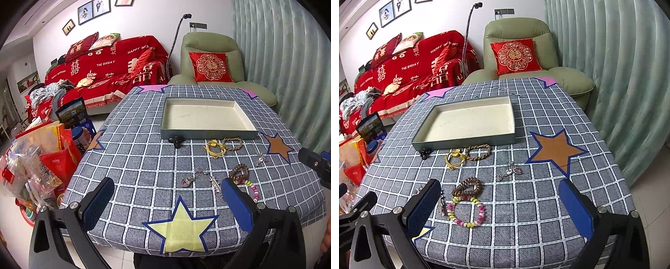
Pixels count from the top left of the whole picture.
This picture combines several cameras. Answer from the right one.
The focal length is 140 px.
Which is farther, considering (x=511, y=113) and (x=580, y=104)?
(x=580, y=104)

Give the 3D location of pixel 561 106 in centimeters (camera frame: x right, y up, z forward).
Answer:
(20.8, 10.4, 47.4)

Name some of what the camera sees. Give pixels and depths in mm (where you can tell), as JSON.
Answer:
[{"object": "shallow rectangular tray", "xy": [466, 139], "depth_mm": 326}, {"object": "brown coil hair tie", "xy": [466, 186]}, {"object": "brown braided bracelet", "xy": [478, 152]}, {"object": "black clip", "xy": [425, 153], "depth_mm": 331}, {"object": "yellow cord bracelet", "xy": [455, 159]}, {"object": "pastel bead bracelet", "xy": [466, 212]}]

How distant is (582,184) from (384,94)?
86.79 inches

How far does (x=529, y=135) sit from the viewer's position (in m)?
0.363

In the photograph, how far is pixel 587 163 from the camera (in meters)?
0.279

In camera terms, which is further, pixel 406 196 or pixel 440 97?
pixel 440 97

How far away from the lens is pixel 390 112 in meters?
1.178

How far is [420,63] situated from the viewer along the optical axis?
1.419 metres

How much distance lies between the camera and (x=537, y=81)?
0.664m

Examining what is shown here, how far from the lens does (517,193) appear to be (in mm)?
245

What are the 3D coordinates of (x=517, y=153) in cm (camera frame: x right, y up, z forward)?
(3.0, -4.4, 32.1)

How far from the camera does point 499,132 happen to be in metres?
0.380

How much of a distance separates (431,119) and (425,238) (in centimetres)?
39.0

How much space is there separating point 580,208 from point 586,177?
0.231 metres

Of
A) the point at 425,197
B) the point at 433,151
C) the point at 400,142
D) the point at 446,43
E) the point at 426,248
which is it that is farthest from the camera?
the point at 446,43

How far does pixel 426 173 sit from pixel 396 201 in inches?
4.46

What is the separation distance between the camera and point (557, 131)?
370 mm
